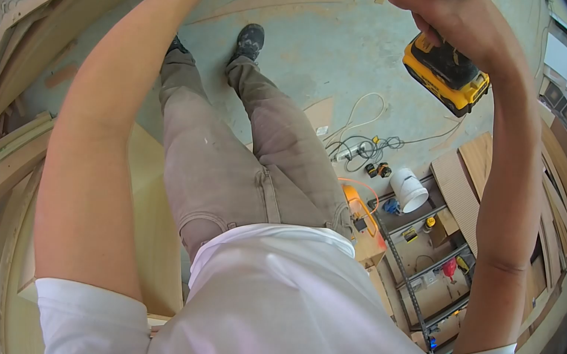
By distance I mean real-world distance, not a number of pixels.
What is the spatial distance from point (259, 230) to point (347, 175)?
1.468 m

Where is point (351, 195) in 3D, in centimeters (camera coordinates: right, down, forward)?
(50.0, 13.5, 163.7)

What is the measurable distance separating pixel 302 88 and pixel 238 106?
34.2 centimetres

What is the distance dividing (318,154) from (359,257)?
136.1 cm

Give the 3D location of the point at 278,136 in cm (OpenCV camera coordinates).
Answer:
(-1.2, -9.4, 53.0)

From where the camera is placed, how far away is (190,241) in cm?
40.3

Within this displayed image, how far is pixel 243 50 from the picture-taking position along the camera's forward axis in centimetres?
81.5

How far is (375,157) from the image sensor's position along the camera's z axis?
5.440 ft

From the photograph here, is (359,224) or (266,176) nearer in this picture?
(266,176)

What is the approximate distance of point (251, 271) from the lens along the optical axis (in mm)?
252

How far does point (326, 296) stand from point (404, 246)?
7.595 feet

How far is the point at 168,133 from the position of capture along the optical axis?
19.37 inches

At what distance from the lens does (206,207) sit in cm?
40.3

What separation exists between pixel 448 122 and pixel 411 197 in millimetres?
791

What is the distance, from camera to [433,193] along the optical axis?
7.159 ft

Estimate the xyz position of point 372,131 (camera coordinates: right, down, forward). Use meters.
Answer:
(0.623, -0.315, 1.480)

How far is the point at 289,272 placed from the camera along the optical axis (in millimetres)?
250

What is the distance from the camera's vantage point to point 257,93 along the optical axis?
27.03 inches

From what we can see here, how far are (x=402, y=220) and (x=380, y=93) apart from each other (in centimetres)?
164.6
